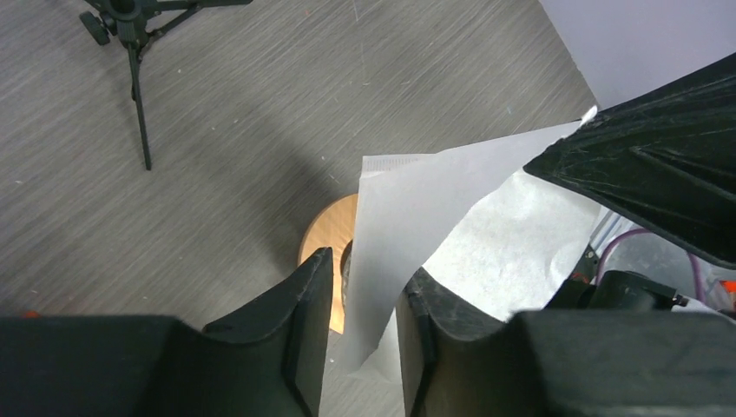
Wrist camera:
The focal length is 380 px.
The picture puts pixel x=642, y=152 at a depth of 12.8 cm.
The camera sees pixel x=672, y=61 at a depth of 47.6 cm.
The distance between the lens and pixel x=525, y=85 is 49.2 cm.
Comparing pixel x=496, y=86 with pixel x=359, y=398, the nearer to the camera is pixel x=359, y=398.
